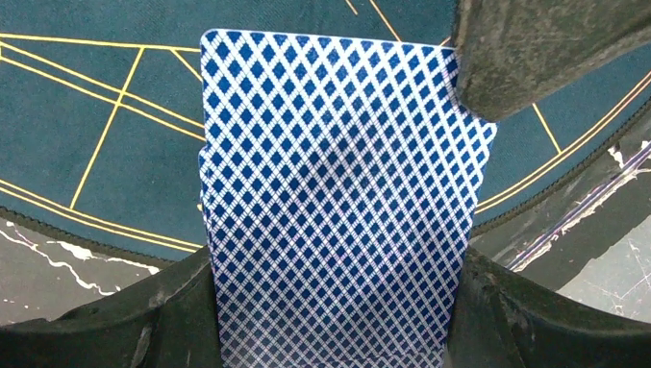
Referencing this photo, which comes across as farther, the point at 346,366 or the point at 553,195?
the point at 553,195

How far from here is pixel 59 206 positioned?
0.836 ft

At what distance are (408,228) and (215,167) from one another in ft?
0.152

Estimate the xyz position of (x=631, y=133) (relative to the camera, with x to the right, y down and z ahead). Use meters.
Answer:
(0.219, -0.036, 0.281)

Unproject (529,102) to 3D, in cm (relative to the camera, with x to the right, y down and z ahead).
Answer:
(3.9, -1.6, 7.8)

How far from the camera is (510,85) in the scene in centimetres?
7.4

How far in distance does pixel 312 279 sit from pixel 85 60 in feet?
0.621

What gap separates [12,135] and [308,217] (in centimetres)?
21.8

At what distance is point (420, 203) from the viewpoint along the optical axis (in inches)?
3.80

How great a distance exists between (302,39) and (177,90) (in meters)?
0.174

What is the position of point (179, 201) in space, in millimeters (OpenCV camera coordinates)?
(-90, 11, 262)

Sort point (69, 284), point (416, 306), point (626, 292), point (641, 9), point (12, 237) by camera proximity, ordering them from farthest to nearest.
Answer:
point (626, 292) > point (69, 284) > point (12, 237) > point (416, 306) > point (641, 9)

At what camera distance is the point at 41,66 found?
0.718 ft

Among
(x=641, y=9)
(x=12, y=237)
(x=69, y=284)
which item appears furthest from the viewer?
(x=69, y=284)

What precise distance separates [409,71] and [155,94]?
0.616 feet

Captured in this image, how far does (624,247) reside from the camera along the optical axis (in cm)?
32.9

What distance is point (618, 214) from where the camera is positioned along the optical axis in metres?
0.312

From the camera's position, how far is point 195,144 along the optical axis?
0.809 ft

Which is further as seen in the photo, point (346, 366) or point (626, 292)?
point (626, 292)

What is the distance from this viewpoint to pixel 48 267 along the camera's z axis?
0.278 meters

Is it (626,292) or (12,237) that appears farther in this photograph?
(626,292)

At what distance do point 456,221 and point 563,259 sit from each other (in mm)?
282

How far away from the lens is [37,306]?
0.291 meters
